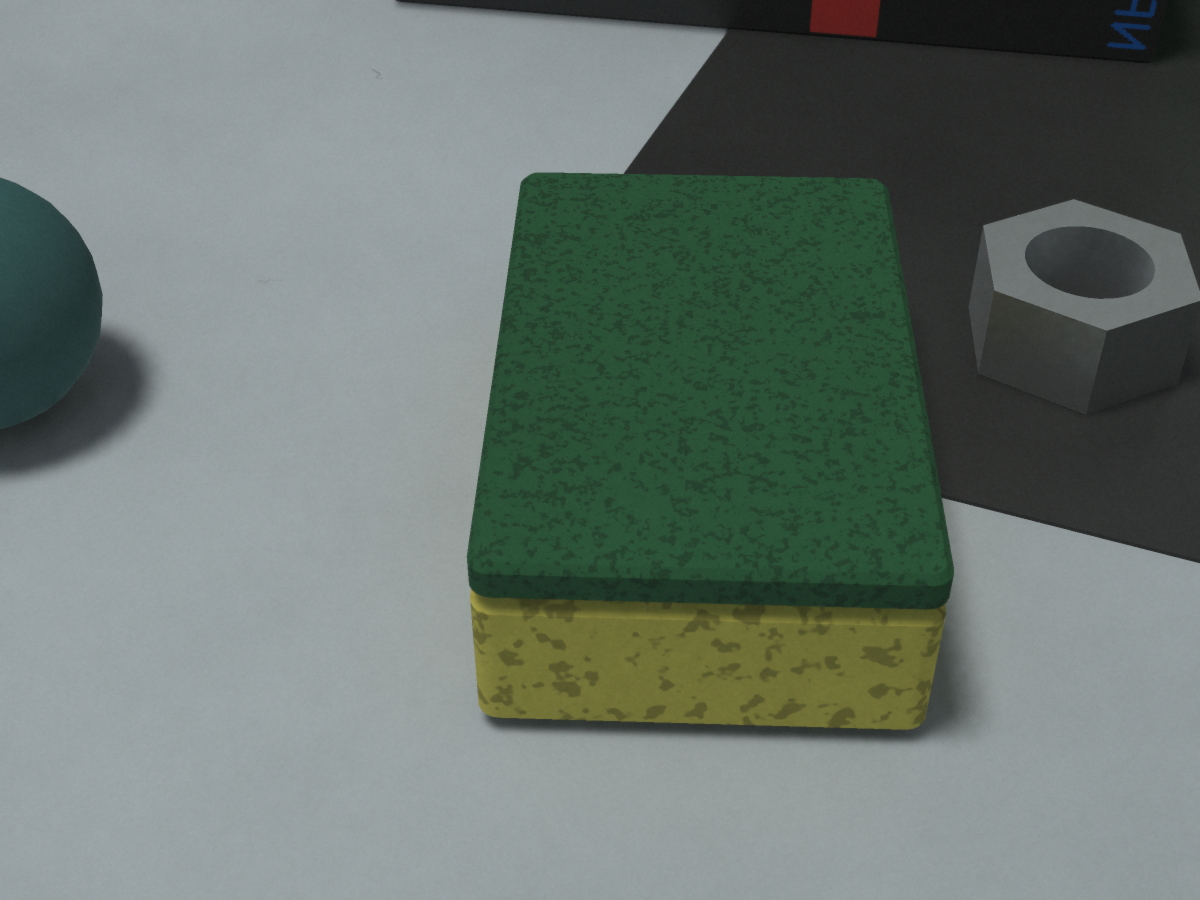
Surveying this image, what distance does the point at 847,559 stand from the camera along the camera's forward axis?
0.632ft

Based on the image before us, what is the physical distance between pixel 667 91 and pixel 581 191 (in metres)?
0.093

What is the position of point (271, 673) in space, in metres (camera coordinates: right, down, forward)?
(-0.044, 0.030, 0.219)

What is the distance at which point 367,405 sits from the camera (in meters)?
0.262

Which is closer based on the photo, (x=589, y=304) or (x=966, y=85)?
(x=589, y=304)

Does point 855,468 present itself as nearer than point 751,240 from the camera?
Yes

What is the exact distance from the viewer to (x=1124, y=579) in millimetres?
232

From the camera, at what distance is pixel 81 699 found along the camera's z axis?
21.6 cm

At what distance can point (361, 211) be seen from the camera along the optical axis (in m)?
0.305

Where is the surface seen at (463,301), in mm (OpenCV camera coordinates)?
(-24, -26, 283)

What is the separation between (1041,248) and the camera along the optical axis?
0.270 metres

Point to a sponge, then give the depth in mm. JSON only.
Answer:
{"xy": [707, 460], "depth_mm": 206}

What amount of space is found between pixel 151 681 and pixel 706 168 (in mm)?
152

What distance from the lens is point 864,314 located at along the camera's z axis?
22.9cm

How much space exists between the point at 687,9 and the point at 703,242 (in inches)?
5.16

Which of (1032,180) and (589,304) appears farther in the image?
(1032,180)

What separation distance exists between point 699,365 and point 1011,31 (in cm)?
16.5

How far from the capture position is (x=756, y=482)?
203 millimetres
